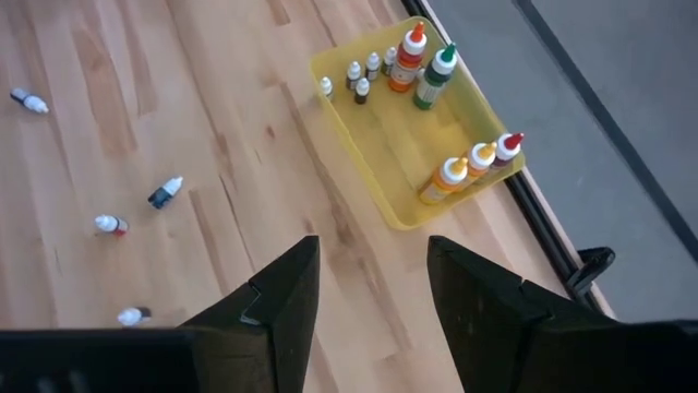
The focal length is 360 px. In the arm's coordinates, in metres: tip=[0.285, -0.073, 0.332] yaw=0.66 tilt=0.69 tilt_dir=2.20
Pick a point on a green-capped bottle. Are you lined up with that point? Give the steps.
Green-capped bottle: at (434, 80)
Spot straight below the gripper: (346, 299)
Error right in the picture ≈ 0.110 m
Error up in the picture ≈ 0.269 m
Picture right, in the arm's axes = (cos(yaw), sin(yaw)) = (cos(0.66), sin(0.66)) = (0.790, 0.613)
Picture up, in the arm's axes = (-sin(yaw), cos(yaw)) = (-0.613, 0.790)
Move = error right × picture right + error up × picture up = 0.110 × (0.790, 0.613) + 0.269 × (-0.613, 0.790) = (-0.078, 0.280) m
New position = tip + move = (0.285, -0.073) + (-0.078, 0.280) = (0.207, 0.207) m
Distance to move = √((-0.078)² + 0.280²) = 0.291 m
Lined up (within 0.02 m)? 0.291 ≥ 0.02, so no
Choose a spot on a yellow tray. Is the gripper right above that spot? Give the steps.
Yellow tray: at (400, 138)
Spot straight below the gripper: (346, 299)
Error right in the picture ≈ 0.075 m
Error up in the picture ≈ 0.220 m
Picture right, in the arm's axes = (cos(yaw), sin(yaw)) = (cos(0.66), sin(0.66)) = (0.790, 0.613)
Picture up, in the arm's axes = (-sin(yaw), cos(yaw)) = (-0.613, 0.790)
Move = error right × picture right + error up × picture up = 0.075 × (0.790, 0.613) + 0.220 × (-0.613, 0.790) = (-0.076, 0.220) m
New position = tip + move = (0.285, -0.073) + (-0.076, 0.220) = (0.209, 0.147) m
Distance to move = √((-0.076)² + 0.220²) = 0.233 m
Lined up (within 0.02 m)? 0.233 ≥ 0.02, so no
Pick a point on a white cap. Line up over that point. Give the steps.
White cap: at (364, 85)
Spot straight below the gripper: (346, 299)
Error right in the picture ≈ 0.022 m
Error up in the picture ≈ 0.276 m
Picture right, in the arm's axes = (cos(yaw), sin(yaw)) = (cos(0.66), sin(0.66)) = (0.790, 0.613)
Picture up, in the arm's axes = (-sin(yaw), cos(yaw)) = (-0.613, 0.790)
Move = error right × picture right + error up × picture up = 0.022 × (0.790, 0.613) + 0.276 × (-0.613, 0.790) = (-0.152, 0.232) m
New position = tip + move = (0.285, -0.073) + (-0.152, 0.232) = (0.133, 0.159) m
Distance to move = √((-0.152)² + 0.232²) = 0.277 m
Lined up already (within 0.02 m)? 0.277 ≥ 0.02, so no
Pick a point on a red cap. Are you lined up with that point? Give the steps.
Red cap: at (513, 141)
Spot straight below the gripper: (346, 299)
Error right in the picture ≈ 0.185 m
Error up in the picture ≈ 0.168 m
Picture right, in the arm's axes = (cos(yaw), sin(yaw)) = (cos(0.66), sin(0.66)) = (0.790, 0.613)
Picture up, in the arm's axes = (-sin(yaw), cos(yaw)) = (-0.613, 0.790)
Move = error right × picture right + error up × picture up = 0.185 × (0.790, 0.613) + 0.168 × (-0.613, 0.790) = (0.043, 0.246) m
New position = tip + move = (0.285, -0.073) + (0.043, 0.246) = (0.328, 0.173) m
Distance to move = √(0.043² + 0.246²) = 0.250 m
Lined up (within 0.02 m)? 0.250 ≥ 0.02, so no
